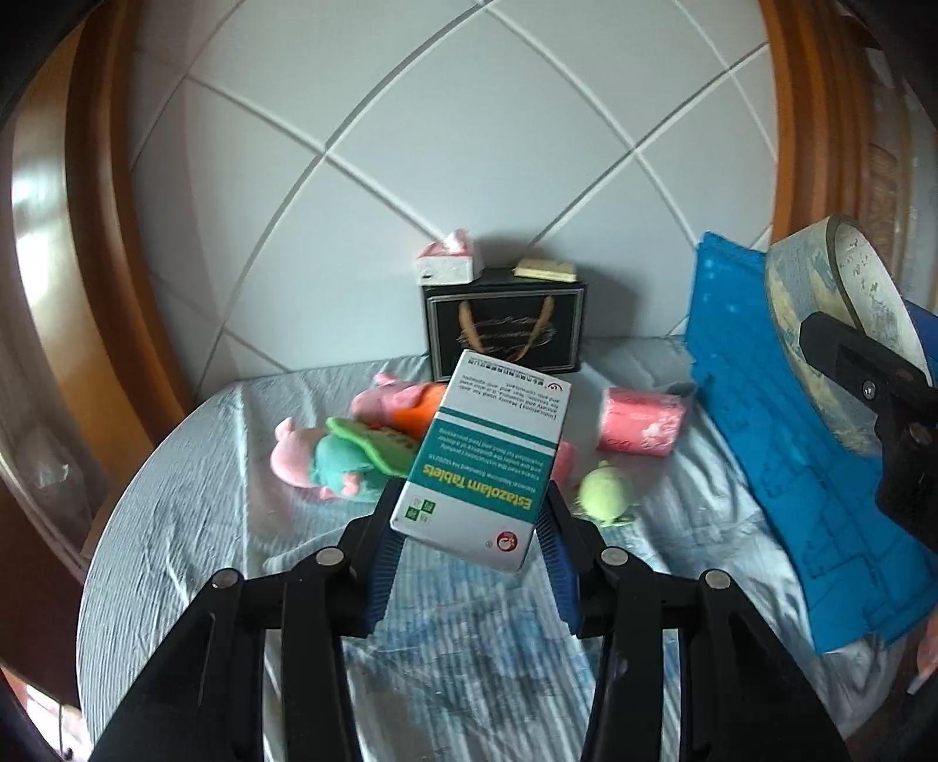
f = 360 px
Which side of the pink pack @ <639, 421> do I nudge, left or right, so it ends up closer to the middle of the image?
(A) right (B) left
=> A
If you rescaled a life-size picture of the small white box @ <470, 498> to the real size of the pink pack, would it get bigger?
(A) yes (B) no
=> A
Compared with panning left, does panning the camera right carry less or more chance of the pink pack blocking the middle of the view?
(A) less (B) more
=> B
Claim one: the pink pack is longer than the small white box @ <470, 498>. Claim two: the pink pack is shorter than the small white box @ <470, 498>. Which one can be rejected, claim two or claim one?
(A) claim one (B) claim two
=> B
